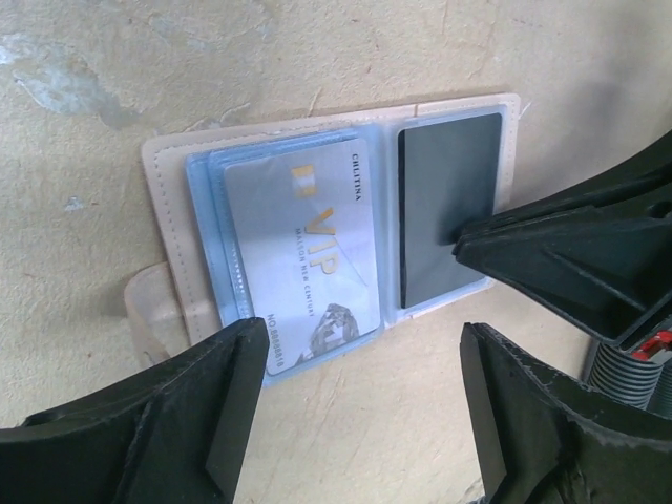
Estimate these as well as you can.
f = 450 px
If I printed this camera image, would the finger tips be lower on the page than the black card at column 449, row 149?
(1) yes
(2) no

(1) yes

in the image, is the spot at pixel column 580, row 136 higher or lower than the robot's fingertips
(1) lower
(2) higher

(2) higher

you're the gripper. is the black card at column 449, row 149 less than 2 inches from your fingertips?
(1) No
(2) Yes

(1) No

